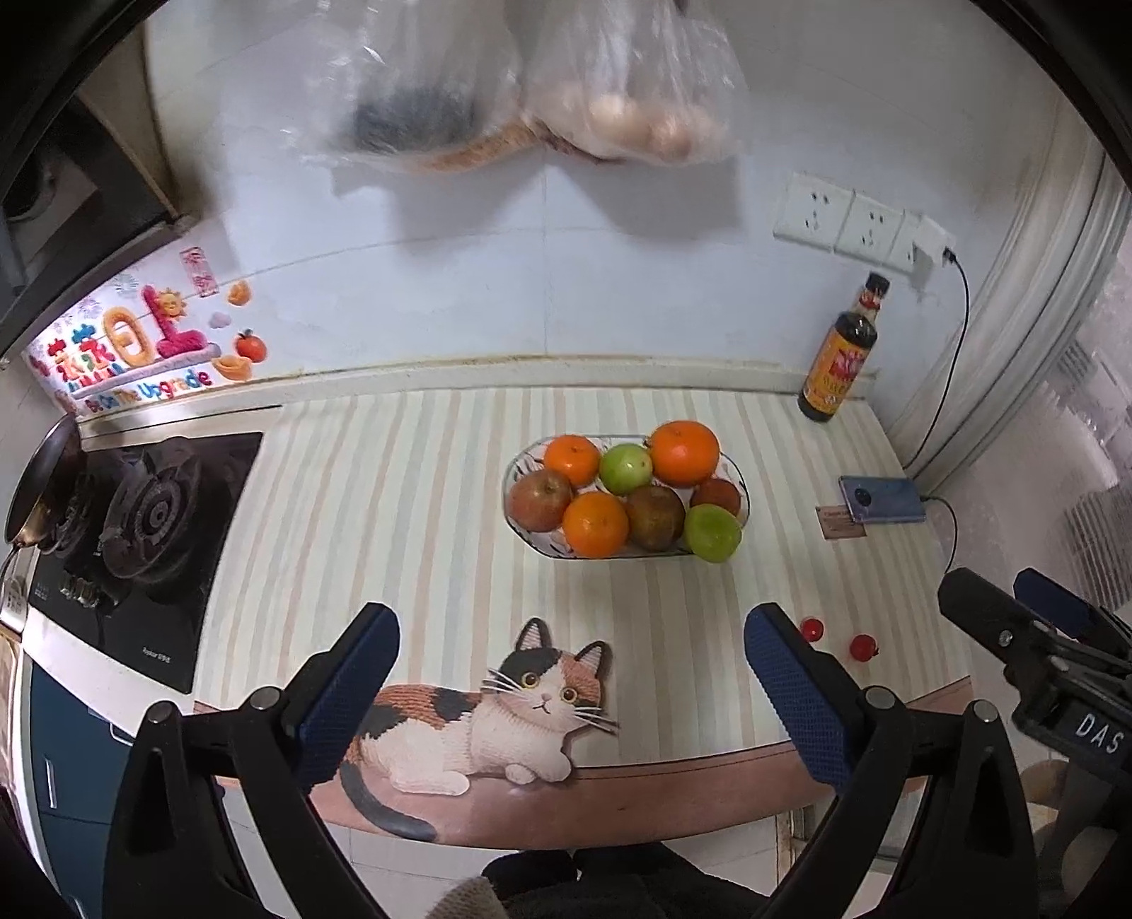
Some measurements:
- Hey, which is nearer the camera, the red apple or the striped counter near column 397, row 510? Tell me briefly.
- The red apple is the nearer one.
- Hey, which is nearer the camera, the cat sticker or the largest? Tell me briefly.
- The cat sticker is the nearer one.
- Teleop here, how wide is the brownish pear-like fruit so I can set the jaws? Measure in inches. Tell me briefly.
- 2.3 inches, roughly.
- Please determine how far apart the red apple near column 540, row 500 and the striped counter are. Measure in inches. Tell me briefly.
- That's roughly 7.4 inches.
